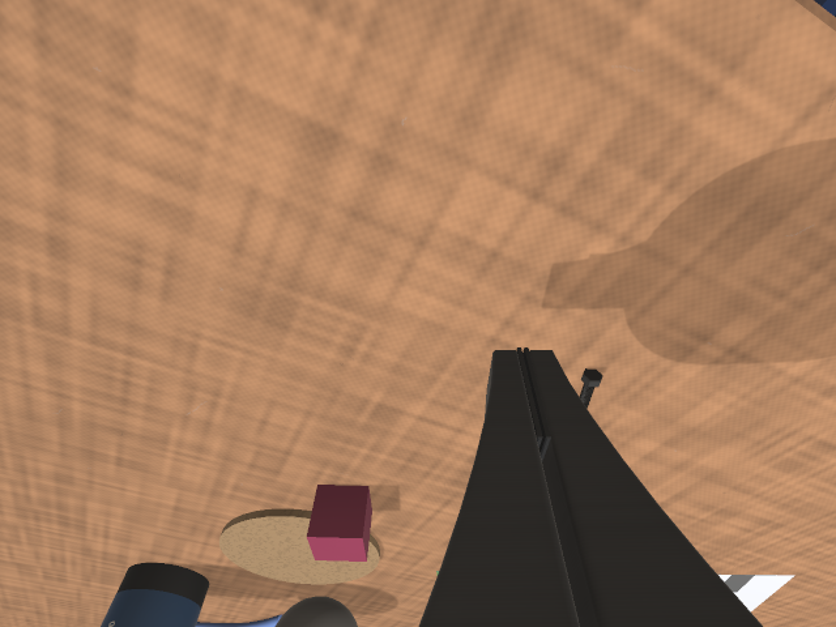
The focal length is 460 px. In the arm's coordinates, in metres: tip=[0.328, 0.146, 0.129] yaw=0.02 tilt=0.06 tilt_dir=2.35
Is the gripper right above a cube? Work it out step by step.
Cube: at (340, 523)
Going straight down, the gripper lands at: (504, 295)
Error right in the picture ~ -0.061 m
Error up in the picture ~ -0.116 m
Picture right, in the arm's axes = (cos(yaw), sin(yaw)) = (cos(0.02), sin(0.02)) = (1.000, 0.020)
Picture up, in the arm's axes = (-sin(yaw), cos(yaw)) = (-0.020, 1.000)
Move = error right * picture right + error up * picture up = -0.061 * (1.000, 0.020) + (-0.116) * (-0.020, 1.000) = (-0.059, -0.117) m
Goal = tip + move = (0.328, 0.146) + (-0.059, -0.117) = (0.269, 0.029) m
Length of the move = sqrt((-0.059)**2 + (-0.117)**2) = 0.131 m
Lined up (within 0.02 m)? 0.131 >= 0.02, so no
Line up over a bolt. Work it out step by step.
Bolt: at (589, 382)
Going straight down, the gripper lands at: (504, 295)
Error right in the picture ~ 0.032 m
Error up in the picture ~ -0.032 m
Picture right, in the arm's axes = (cos(yaw), sin(yaw)) = (cos(0.02), sin(0.02)) = (1.000, 0.020)
Picture up, in the arm's axes = (-sin(yaw), cos(yaw)) = (-0.020, 1.000)
Move = error right * picture right + error up * picture up = 0.032 * (1.000, 0.020) + (-0.032) * (-0.020, 1.000) = (0.033, -0.031) m
Goal = tip + move = (0.328, 0.146) + (0.033, -0.031) = (0.361, 0.115) m
Length of the move = sqrt(0.033**2 + (-0.031)**2) = 0.045 m
Already lined up (within 0.02 m)? 0.045 >= 0.02, so no
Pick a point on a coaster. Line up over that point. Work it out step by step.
Coaster: at (286, 549)
Going straight down, the gripper lands at: (504, 295)
Error right in the picture ~ -0.101 m
Error up in the picture ~ -0.179 m
Picture right, in the arm's axes = (cos(yaw), sin(yaw)) = (cos(0.02), sin(0.02)) = (1.000, 0.020)
Picture up, in the arm's axes = (-sin(yaw), cos(yaw)) = (-0.020, 1.000)
Move = error right * picture right + error up * picture up = -0.101 * (1.000, 0.020) + (-0.179) * (-0.020, 1.000) = (-0.097, -0.181) m
Goal = tip + move = (0.328, 0.146) + (-0.097, -0.181) = (0.231, -0.035) m
Length of the move = sqrt((-0.097)**2 + (-0.181)**2) = 0.205 m
Already lined up (within 0.02 m)? 0.205 >= 0.02, so no
